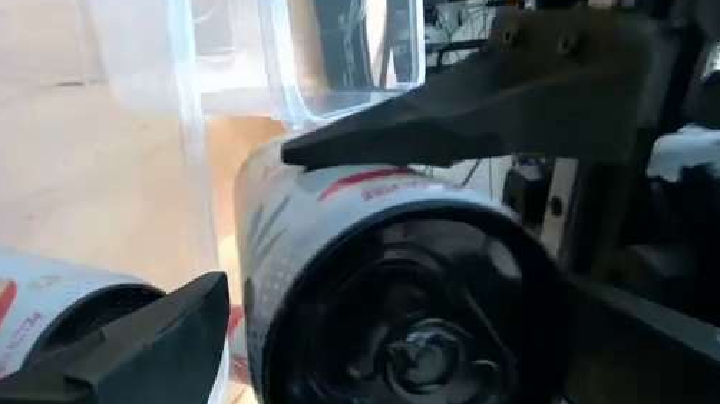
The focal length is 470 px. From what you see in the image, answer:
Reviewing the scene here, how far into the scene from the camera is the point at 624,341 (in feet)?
0.27

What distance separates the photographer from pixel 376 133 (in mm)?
105

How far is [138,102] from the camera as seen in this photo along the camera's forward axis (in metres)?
0.31

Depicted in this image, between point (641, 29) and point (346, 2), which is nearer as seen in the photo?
point (641, 29)

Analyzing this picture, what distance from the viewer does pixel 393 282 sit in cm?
8.3

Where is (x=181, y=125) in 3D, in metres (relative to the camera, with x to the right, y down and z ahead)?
(-0.134, -0.057, 0.344)

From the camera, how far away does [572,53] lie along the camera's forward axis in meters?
0.11

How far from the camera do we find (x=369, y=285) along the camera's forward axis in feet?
0.27

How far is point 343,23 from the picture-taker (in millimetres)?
559

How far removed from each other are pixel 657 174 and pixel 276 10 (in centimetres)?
39.5

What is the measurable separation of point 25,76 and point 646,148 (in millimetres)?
285

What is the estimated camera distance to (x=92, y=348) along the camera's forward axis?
66mm

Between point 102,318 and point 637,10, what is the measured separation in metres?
0.15

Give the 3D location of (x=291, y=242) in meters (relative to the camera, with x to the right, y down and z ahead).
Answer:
(-0.012, 0.007, 0.082)

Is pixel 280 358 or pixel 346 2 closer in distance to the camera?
pixel 280 358

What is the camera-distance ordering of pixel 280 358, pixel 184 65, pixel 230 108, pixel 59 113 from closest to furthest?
pixel 280 358, pixel 59 113, pixel 184 65, pixel 230 108

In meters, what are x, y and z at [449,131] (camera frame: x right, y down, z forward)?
(0.019, -0.016, 0.104)

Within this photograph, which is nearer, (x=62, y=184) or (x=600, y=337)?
(x=600, y=337)

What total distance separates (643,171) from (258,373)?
9.6cm

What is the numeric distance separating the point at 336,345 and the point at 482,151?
2.12 inches

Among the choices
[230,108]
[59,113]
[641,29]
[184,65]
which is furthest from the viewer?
[230,108]

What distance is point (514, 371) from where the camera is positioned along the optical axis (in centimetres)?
8.9

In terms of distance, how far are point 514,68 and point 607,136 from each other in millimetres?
27
